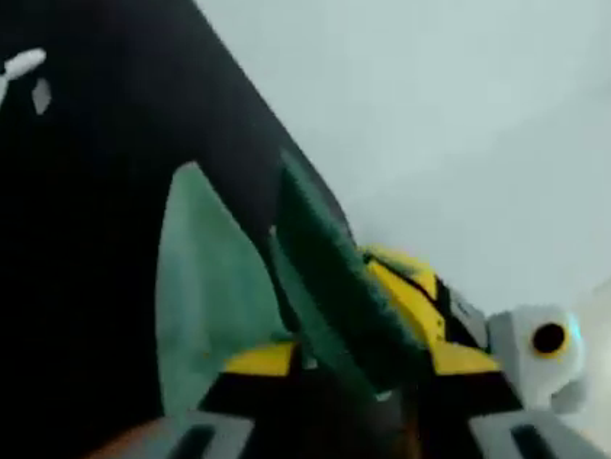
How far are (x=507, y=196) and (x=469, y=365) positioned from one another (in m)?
0.773

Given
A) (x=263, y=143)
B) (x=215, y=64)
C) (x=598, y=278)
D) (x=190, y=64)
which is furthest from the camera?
(x=598, y=278)

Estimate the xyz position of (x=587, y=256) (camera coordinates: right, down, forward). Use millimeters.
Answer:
(670, 88, 505)

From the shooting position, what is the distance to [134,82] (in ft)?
0.377

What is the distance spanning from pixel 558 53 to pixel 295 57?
0.640m

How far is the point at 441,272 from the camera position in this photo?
701 mm

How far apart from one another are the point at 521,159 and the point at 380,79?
1.680ft

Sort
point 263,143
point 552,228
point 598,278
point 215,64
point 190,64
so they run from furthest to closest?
point 552,228
point 598,278
point 263,143
point 215,64
point 190,64

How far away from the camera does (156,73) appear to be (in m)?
0.134

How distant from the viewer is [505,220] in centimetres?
66.0

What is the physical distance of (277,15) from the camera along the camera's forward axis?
15.57 inches

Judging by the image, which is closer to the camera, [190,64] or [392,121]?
[190,64]

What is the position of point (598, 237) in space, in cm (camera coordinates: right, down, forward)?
(71.9, 4.3, 50.0)

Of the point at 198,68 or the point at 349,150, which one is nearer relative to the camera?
the point at 198,68

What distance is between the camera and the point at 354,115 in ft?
1.897

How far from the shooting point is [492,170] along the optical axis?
2.386 feet

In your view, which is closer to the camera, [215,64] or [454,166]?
[215,64]

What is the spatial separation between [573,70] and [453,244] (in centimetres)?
60.9

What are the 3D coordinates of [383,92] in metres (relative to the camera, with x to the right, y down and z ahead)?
(0.147, -0.268, 0.540)

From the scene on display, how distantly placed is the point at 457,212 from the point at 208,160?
73.4cm

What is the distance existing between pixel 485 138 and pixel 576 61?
0.368 m

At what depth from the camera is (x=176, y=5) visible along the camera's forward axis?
0.576 feet

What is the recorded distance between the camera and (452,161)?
728 millimetres
